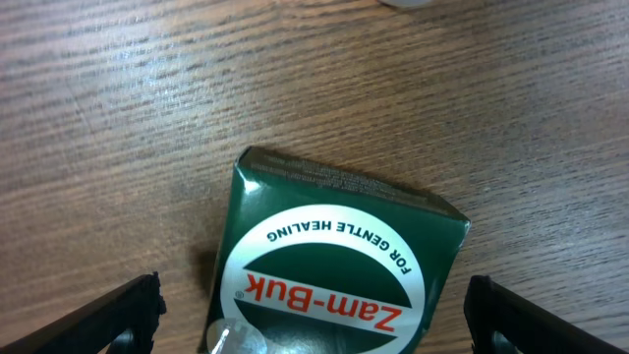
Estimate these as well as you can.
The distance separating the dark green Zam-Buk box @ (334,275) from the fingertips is 0.014 metres.
